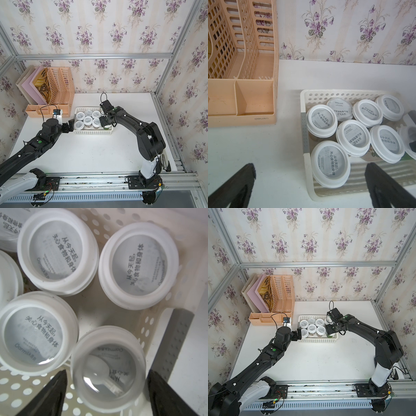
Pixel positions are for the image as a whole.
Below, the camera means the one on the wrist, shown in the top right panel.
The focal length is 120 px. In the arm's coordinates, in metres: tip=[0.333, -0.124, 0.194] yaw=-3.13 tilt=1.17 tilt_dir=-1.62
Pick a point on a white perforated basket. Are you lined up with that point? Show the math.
White perforated basket: at (326, 94)
Spot straight below the gripper: (297, 191)
Error right in the image ≈ 0.058 m
Error up in the image ≈ 0.190 m
Image right, in the arm's axes = (cos(yaw), sin(yaw)) = (cos(-3.13), sin(-3.13)) = (-1.000, -0.012)
Image up, in the arm's axes = (-sin(yaw), cos(yaw)) = (0.012, -1.000)
Move = error right × image right + error up × image up = 0.058 × (-1.000, -0.012) + 0.190 × (0.012, -1.000) = (-0.056, -0.191) m
Target = tip + move = (0.333, -0.124) + (-0.056, -0.191) = (0.277, -0.315) m
Length of the move = √((-0.056)² + (-0.191)²) = 0.199 m
Lined up (within 0.02 m)? 0.199 ≥ 0.02, so no
